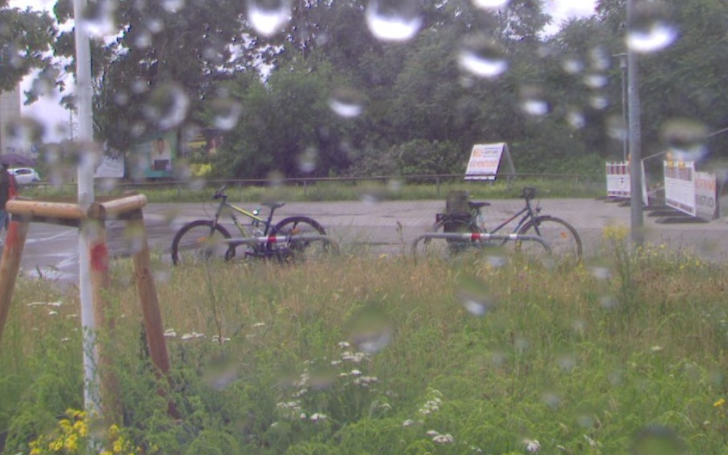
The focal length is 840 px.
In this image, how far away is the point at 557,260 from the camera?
29.7 feet

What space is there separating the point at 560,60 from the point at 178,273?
1499 inches

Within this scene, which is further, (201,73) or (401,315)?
(201,73)

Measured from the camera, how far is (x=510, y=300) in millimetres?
6718

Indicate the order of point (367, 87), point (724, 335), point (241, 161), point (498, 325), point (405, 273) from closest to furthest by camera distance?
point (724, 335), point (498, 325), point (405, 273), point (241, 161), point (367, 87)

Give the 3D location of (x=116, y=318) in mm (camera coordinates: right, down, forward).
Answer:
(-1822, 643, 6139)

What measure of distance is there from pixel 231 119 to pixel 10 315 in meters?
36.6

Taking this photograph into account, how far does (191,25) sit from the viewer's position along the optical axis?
172ft

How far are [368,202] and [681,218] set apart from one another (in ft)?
42.1

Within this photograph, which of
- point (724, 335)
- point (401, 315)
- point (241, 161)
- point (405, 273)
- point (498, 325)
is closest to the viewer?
point (724, 335)

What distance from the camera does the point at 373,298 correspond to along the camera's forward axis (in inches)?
284

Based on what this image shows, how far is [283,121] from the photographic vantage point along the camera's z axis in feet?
134

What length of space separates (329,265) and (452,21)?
46.9 m

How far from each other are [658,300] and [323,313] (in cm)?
256

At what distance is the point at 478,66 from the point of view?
46.7 m

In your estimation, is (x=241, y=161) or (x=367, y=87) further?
(x=367, y=87)

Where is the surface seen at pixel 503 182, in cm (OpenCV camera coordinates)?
(602, -190, 3711)

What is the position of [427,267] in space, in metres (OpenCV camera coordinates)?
(0.60, 0.38, 8.31)

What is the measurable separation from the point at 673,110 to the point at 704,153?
102 inches

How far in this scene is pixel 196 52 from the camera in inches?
2149

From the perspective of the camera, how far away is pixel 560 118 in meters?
40.7

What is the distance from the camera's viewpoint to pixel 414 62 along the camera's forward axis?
4526 centimetres

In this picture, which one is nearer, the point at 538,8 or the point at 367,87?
the point at 538,8
